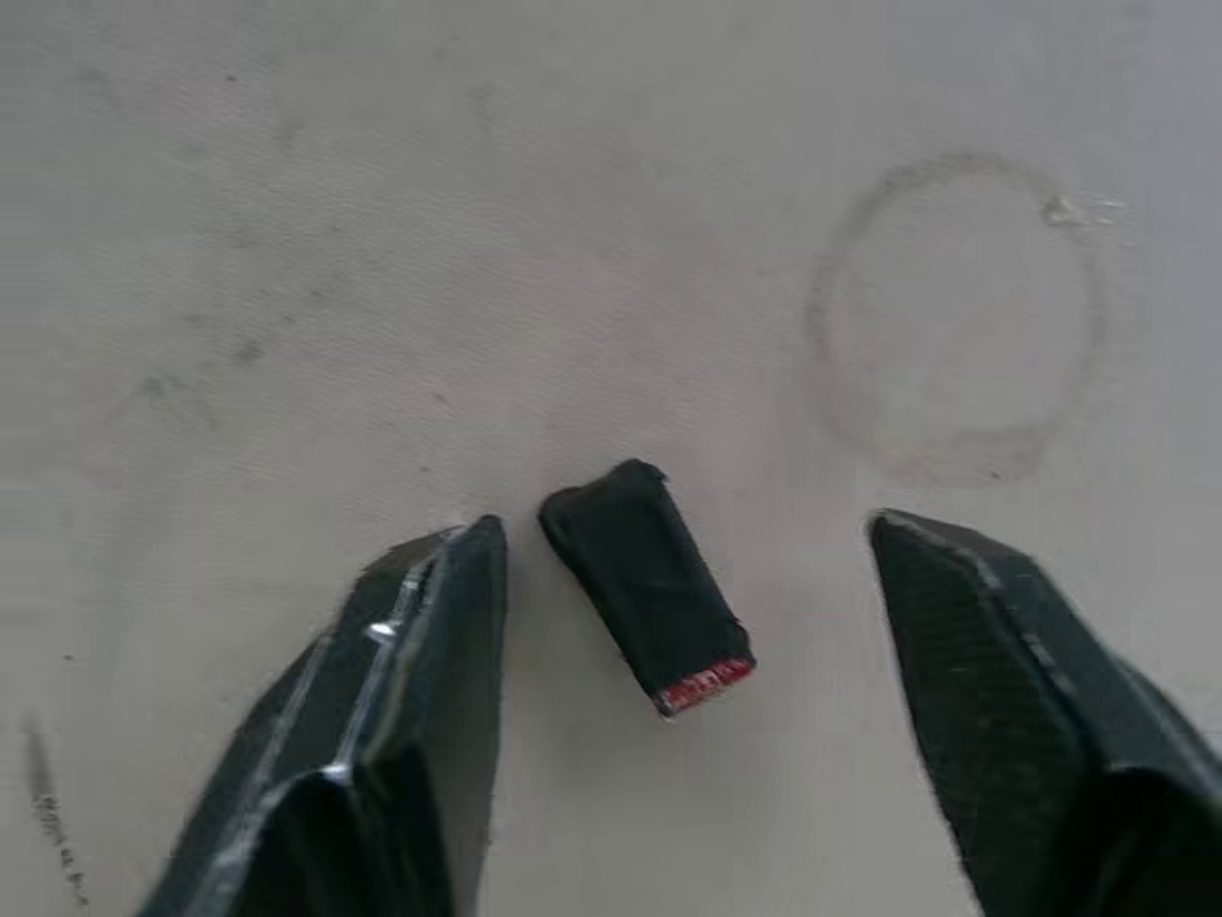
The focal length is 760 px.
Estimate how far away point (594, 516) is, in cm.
10.4
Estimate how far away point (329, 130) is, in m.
0.094
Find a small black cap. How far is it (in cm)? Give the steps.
Pixel: (646, 583)
Edge pixels: (592, 481), (705, 698)
Size in the image = √((705 - 592)² + (698 - 481)²) = 245 px
Physical size ≈ 3.5 cm
Distance from the camera = focal length × physical size / size in the image = 760 × 3.5 / 245 = 10.9 cm
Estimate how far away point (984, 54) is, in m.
0.114
